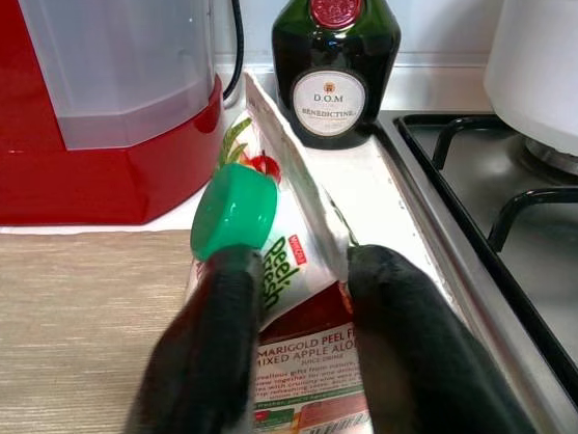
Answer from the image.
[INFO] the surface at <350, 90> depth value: 12.7 in
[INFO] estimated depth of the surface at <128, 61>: 8.7 in
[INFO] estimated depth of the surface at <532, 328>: 7.6 in
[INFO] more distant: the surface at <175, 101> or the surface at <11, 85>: the surface at <175, 101>
